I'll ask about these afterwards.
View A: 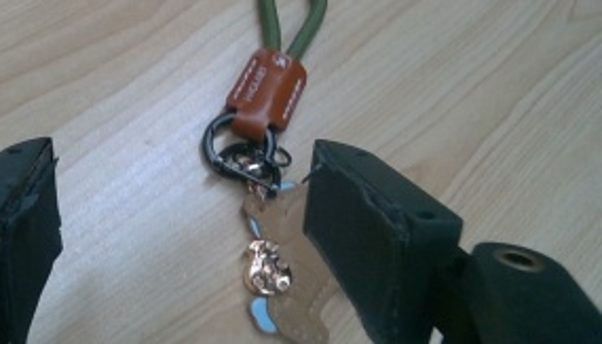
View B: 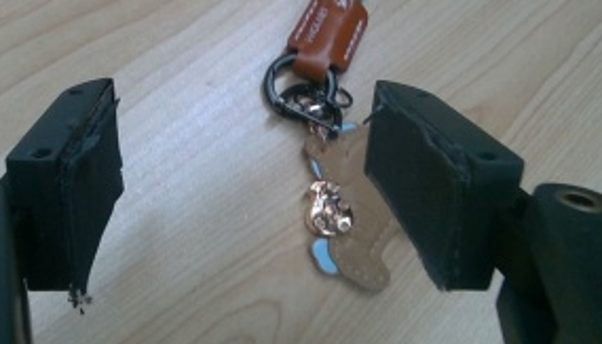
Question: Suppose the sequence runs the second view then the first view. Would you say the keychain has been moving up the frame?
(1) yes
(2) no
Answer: (2) no

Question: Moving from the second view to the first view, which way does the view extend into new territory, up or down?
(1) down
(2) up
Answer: (2) up

